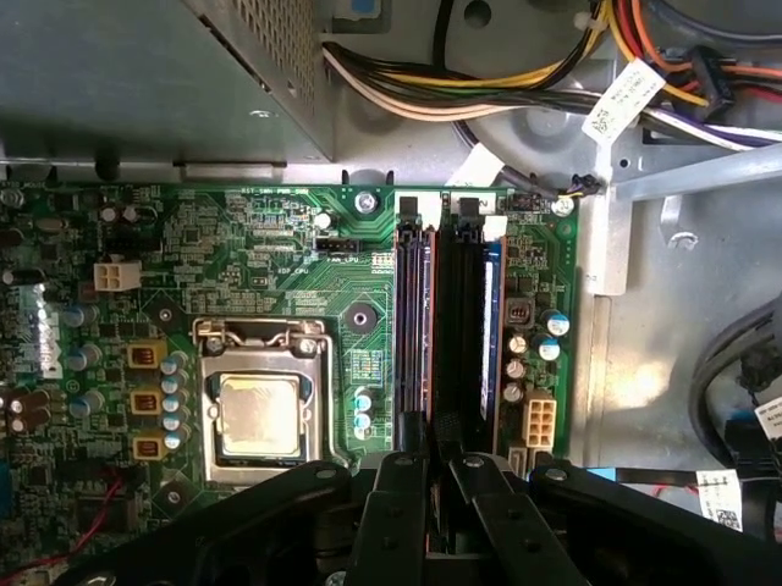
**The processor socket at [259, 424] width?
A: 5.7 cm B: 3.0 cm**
B: 3.0 cm

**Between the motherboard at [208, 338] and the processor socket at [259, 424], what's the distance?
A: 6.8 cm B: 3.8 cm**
B: 3.8 cm

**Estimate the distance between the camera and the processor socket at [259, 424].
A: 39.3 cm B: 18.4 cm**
B: 18.4 cm

